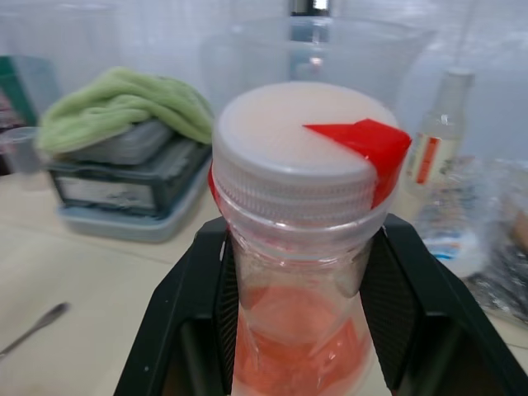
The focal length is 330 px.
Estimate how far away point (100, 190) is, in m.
0.404
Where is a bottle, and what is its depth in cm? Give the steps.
Position in the image: (440, 135)
Opposite edges: (415, 194), (468, 69)
Span in pixels = sqrt((468 - 415)^2 + (194 - 69)^2) = 136 px
Real span ≈ 18.0 cm
Depth = focal length * real span / span in pixels = 330 * 18.0 / 136 = 43.7 cm
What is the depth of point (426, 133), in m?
0.466
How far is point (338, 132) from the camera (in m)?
0.063
